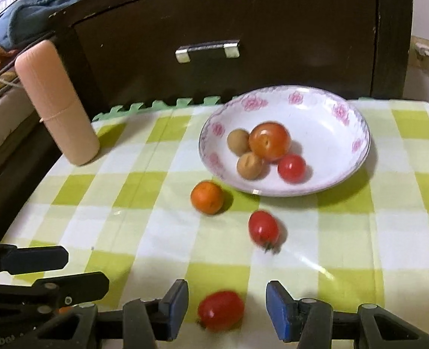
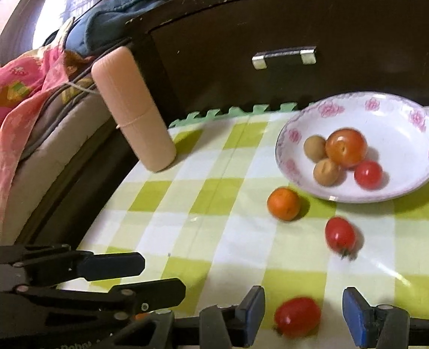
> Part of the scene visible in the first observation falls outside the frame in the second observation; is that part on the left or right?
right
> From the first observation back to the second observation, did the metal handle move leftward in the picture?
no
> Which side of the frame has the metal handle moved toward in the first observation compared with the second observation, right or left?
left
